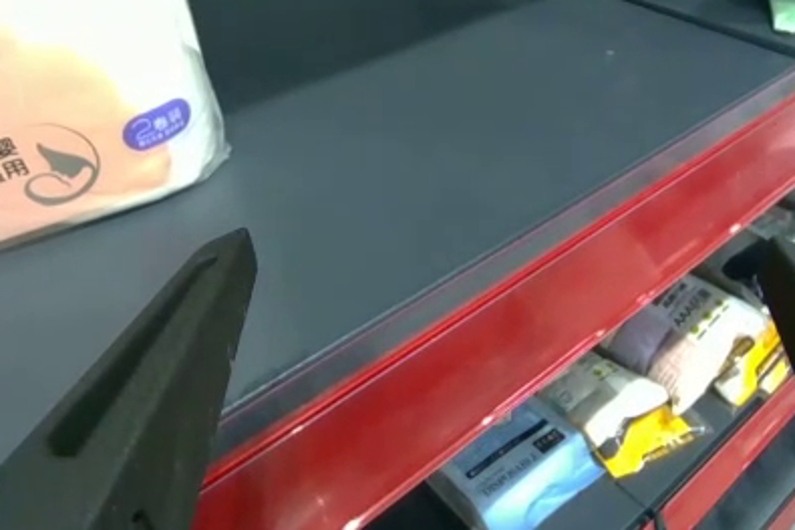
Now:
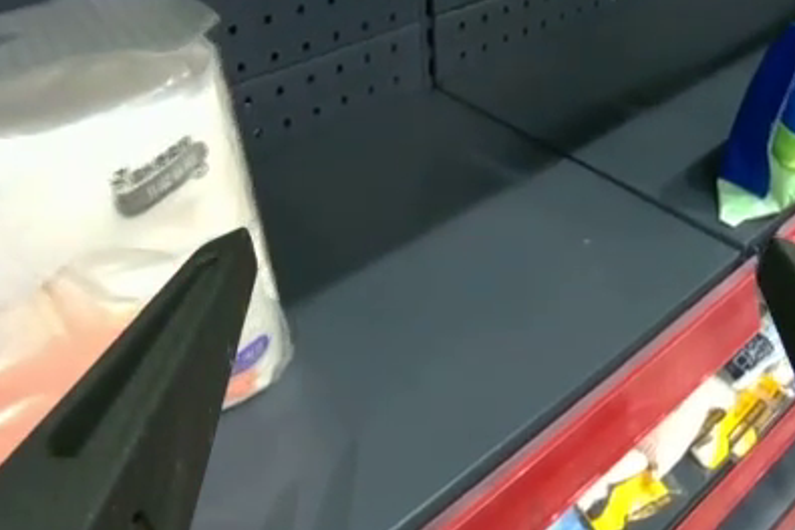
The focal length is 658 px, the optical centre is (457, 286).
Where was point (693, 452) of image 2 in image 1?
[717, 387]
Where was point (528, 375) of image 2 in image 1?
[540, 170]
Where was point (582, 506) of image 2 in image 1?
[594, 440]
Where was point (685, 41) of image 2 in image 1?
out of view
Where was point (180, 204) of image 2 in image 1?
out of view
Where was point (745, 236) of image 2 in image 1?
out of view
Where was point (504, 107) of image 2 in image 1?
out of view
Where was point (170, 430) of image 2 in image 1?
on the gripper
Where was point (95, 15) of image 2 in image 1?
out of view
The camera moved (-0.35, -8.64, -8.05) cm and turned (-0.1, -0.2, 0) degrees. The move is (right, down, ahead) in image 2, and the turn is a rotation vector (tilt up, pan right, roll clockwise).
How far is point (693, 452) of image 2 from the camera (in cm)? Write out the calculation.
In image 1: (717, 387)
Lens distortion: small
Corrected for the turn = (717, 387) rotated by (0.1, 0.2, 0) degrees = (720, 386)
Disparity in y = 386 − 452 = -66 px
Pixels from centre = 386 − 286 = 100 px
Depth = (focal length × move down − pixels from centre × move ahead) ÷ disparity = (658 × (-8.64) − 100 × (-8.05)) ÷ (-66) = (-5685.12 − (-805)) ÷ (-66) = -4880.12 ÷ (-66) = 73.9 cm
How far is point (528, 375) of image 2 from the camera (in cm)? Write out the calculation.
In image 1: (540, 170)
Lens distortion: small
Corrected for the turn = (540, 170) rotated by (0.1, 0.2, 0) degrees = (542, 169)
Disparity in y = 169 − 375 = -206 px
Pixels from centre = 169 − 286 = -117 px
Depth = (focal length × move down − pixels from centre × move ahead) ÷ disparity = (658 × (-8.64) − (-117) × (-8.05)) ÷ (-206) = (-5685.12 − 941.85) ÷ (-206) = -6626.97 ÷ (-206) = 32.2 cm
